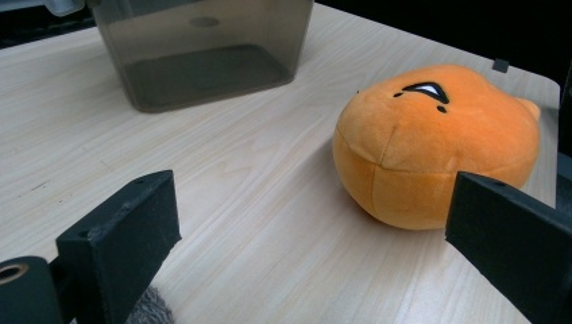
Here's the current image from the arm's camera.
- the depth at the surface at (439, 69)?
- I'd say 0.189 m.
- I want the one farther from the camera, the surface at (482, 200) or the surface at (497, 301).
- The surface at (497, 301) sits farther back.
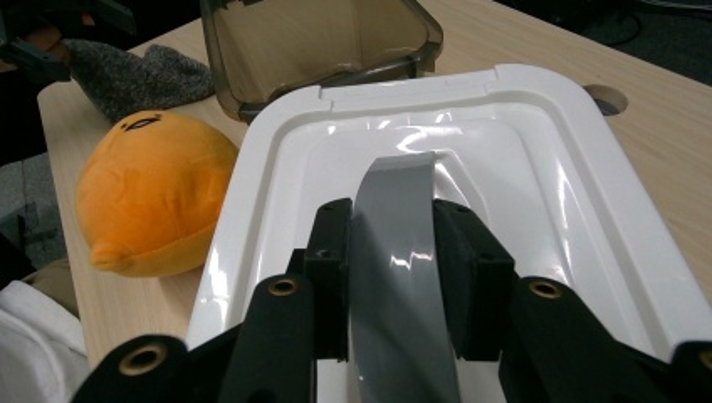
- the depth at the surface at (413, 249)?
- I'd say 0.088 m.
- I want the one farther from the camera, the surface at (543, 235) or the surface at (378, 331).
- The surface at (543, 235) sits farther back.
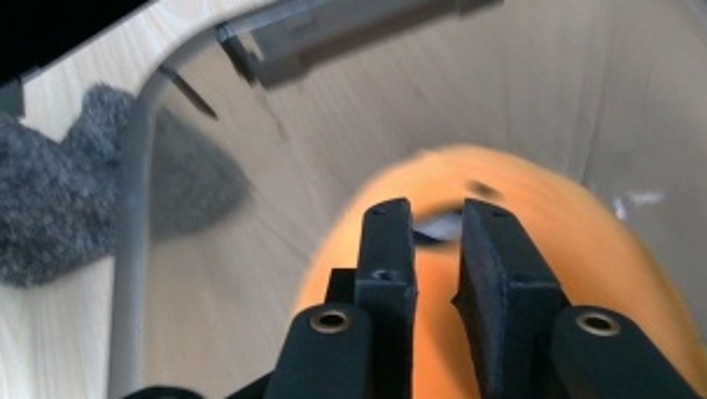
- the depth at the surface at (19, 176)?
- I'd say 0.280 m.
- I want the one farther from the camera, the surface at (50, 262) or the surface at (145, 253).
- The surface at (50, 262) sits farther back.
